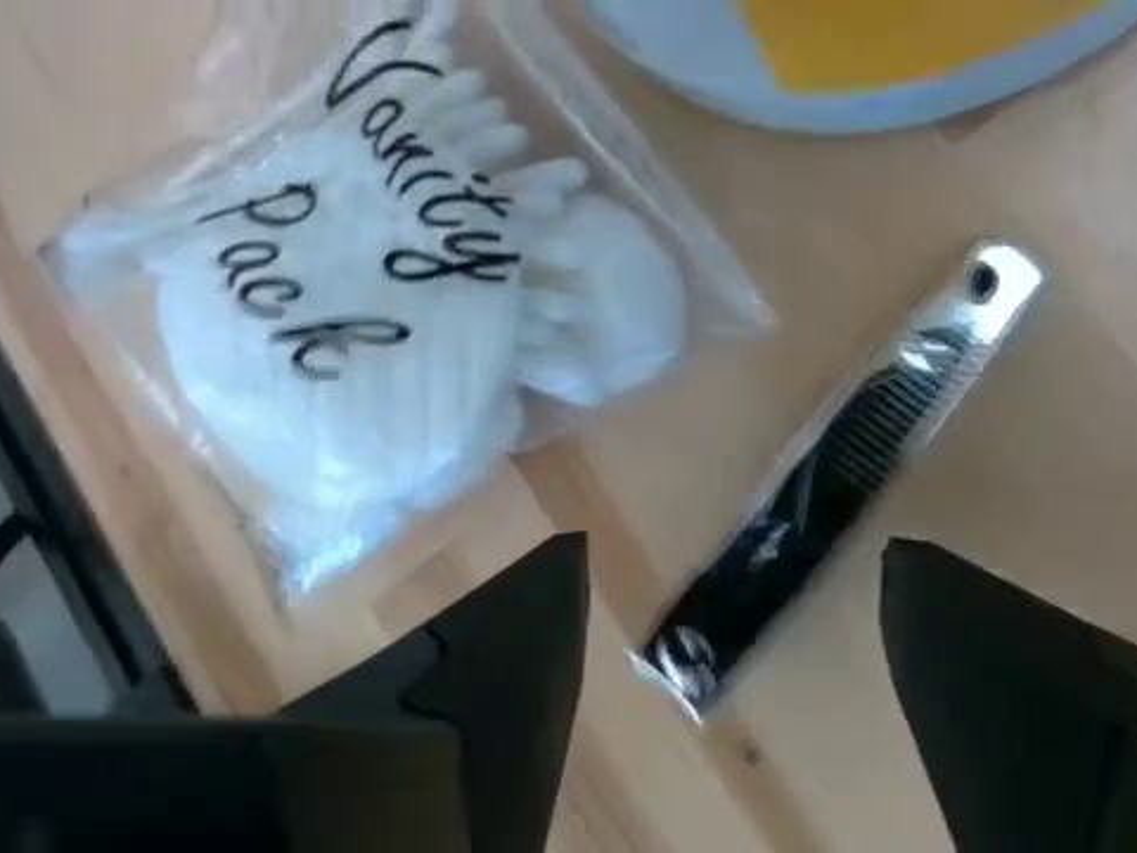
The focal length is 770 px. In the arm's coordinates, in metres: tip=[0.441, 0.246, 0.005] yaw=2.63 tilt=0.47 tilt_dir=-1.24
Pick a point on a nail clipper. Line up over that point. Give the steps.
Nail clipper: at (839, 477)
Going straight down, the gripper lands at: (756, 544)
Error right in the picture ≈ 0.013 m
Error up in the picture ≈ 0.012 m
Picture right, in the arm's axes = (cos(yaw), sin(yaw)) = (cos(2.63), sin(2.63)) = (-0.872, 0.490)
Picture up, in the arm's axes = (-sin(yaw), cos(yaw)) = (-0.490, -0.872)
Move = error right · picture right + error up · picture up = 0.013 · (-0.872, 0.490) + 0.012 · (-0.490, -0.872) = (-0.017, -0.004) m
Target = tip + move = (0.441, 0.246) + (-0.017, -0.004) = (0.424, 0.242) m
Length of the move = √((-0.017)² + (-0.004)²) = 0.017 m
Lined up before the move (within 0.02 m)? 0.017 < 0.02, so yes
